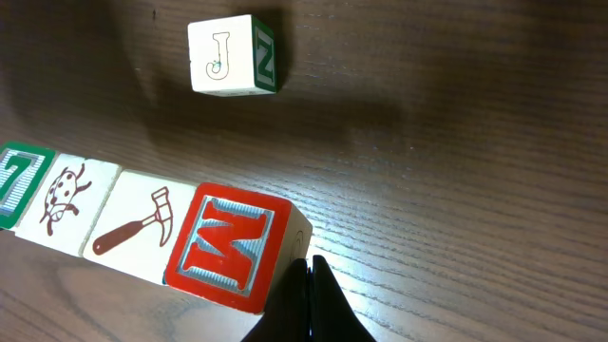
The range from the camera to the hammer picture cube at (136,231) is 3.8 inches.
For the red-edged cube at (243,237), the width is 1.3 inches.
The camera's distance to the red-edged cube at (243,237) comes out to 3.3 inches.
